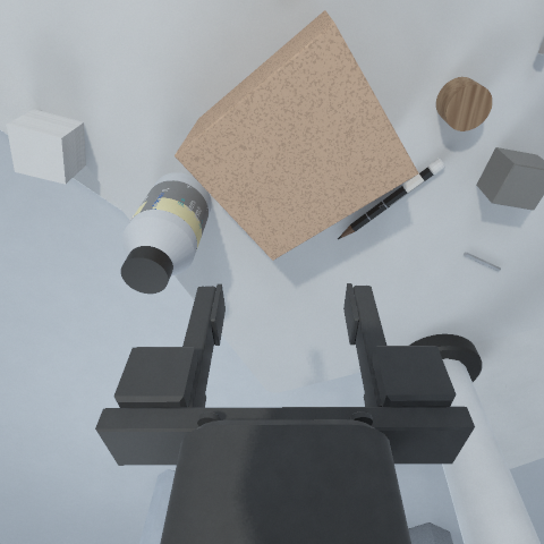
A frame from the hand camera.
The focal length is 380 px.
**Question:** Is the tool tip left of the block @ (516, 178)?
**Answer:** Yes.

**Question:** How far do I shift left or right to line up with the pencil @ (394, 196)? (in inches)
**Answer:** 3.6 inches to the right, more or less.

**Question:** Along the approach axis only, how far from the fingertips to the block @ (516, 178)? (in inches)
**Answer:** The block @ (516, 178): 6.1 inches.

